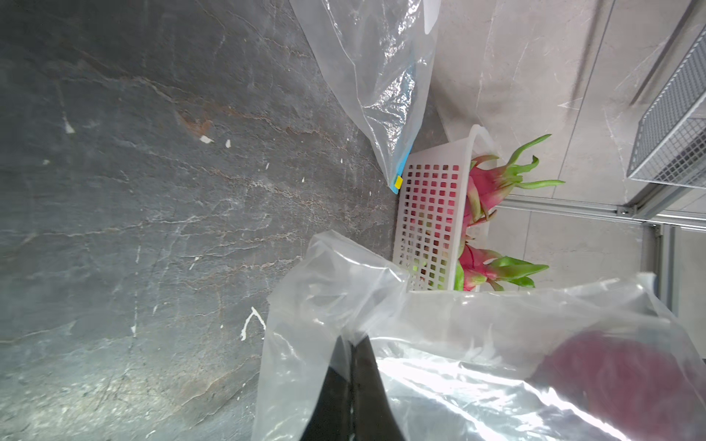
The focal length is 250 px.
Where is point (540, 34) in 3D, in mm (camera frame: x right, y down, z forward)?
(262, -230, 342)

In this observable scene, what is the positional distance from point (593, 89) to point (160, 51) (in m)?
0.564

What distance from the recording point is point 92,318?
0.419ft

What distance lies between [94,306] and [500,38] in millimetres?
510

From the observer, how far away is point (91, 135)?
119 millimetres

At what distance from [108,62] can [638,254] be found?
1.062 metres

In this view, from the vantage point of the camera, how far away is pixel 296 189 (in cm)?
22.4

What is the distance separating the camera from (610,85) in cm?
37.8

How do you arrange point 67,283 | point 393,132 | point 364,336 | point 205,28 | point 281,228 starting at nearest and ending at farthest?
point 364,336 < point 67,283 < point 205,28 < point 281,228 < point 393,132

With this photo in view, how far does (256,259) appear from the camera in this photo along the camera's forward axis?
0.201 meters

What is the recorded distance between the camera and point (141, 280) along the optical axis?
0.142 metres

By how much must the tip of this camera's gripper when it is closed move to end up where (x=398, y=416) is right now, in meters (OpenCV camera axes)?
(0.026, 0.056, 0.042)

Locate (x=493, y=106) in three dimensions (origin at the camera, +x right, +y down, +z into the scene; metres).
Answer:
(0.280, -0.195, 0.490)

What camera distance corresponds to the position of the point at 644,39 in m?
0.311

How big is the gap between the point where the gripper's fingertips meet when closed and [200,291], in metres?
0.127

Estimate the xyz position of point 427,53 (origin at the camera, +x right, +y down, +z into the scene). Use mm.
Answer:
(65, -128, 215)

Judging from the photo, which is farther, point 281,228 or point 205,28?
point 281,228

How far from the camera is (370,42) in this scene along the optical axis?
19.5 centimetres

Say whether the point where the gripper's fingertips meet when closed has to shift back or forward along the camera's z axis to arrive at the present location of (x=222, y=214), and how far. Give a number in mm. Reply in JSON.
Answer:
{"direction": "forward", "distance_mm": 79}

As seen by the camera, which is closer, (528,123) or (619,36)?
(619,36)

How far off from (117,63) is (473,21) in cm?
41.4

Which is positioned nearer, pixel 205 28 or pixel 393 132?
pixel 205 28

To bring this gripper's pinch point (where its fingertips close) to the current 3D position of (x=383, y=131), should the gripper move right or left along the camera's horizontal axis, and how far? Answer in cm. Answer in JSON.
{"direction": "right", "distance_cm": 3.1}

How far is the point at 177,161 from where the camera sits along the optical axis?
0.487ft

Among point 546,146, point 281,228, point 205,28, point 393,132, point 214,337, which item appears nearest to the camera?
point 205,28

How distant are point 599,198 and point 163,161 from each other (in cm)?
97.5

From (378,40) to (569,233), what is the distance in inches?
34.71
